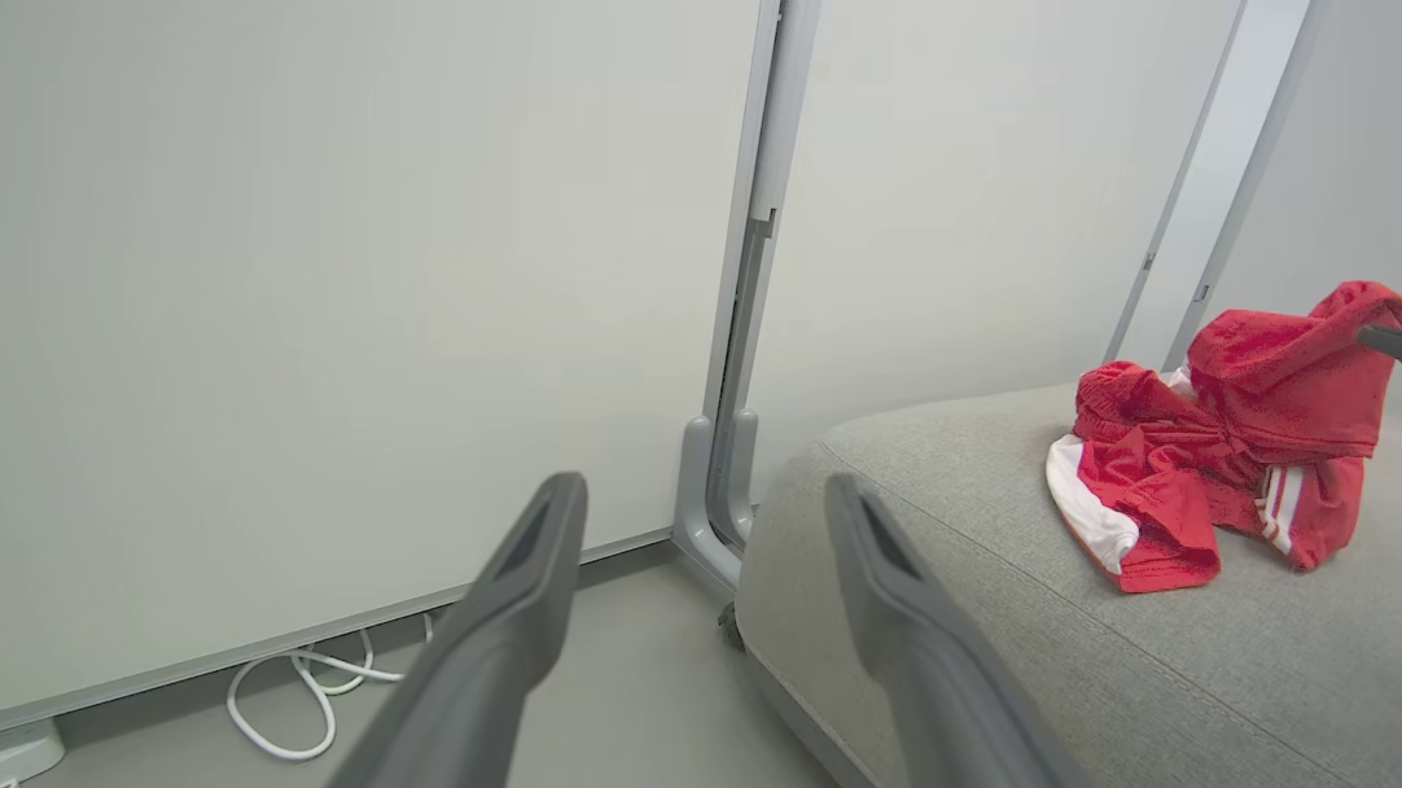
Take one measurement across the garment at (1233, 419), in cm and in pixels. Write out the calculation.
Physical span ≈ 14.9 cm
Endpoints: (1211, 323), (1261, 537)
Span in pixels = √((1261 - 1211)² + (537 - 323)²) = 220 px
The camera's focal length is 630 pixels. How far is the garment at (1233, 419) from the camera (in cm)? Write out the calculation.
Distance from the camera = focal length × physical span / span in pixels = 630 × 14.9 / 220 = 42.7 cm
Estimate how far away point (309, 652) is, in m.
0.66
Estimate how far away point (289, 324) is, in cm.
50.0
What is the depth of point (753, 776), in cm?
62.0
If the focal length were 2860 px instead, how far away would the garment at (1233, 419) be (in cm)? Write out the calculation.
Distance from the camera = focal length × physical span / span in pixels = 2860 × 14.9 / 220 = 193.7 cm
